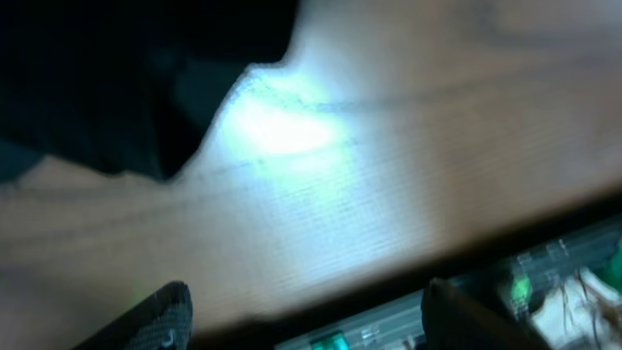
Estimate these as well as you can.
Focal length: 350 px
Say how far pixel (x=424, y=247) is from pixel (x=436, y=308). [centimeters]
15.0 cm.
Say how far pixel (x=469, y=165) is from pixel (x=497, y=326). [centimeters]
14.1 cm.
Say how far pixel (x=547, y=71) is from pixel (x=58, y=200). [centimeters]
22.7 cm.
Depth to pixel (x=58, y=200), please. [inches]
5.7 in.
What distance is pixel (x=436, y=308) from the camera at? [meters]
0.087 m.
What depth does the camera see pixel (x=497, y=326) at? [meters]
0.066 m.
